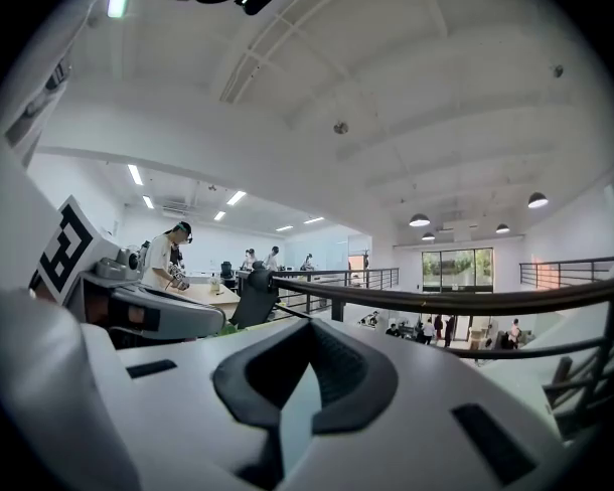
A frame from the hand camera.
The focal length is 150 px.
The distance between the lens and the surface at (172, 208) is 15.6 feet.
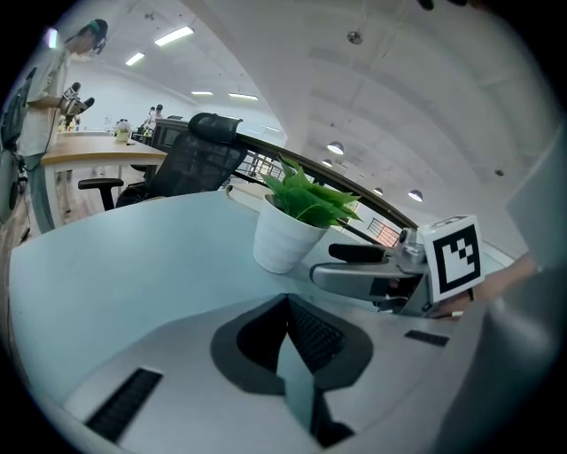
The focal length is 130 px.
The distance between the lens and the surface at (311, 111) is 12.3 feet.
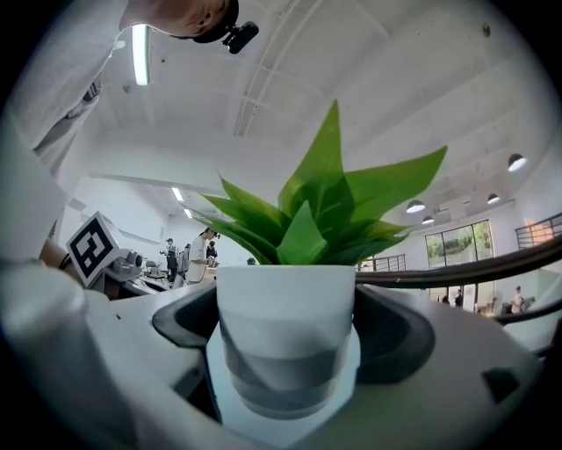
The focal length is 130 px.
The distance between the lens and the surface at (284, 131) is 8.1 feet.
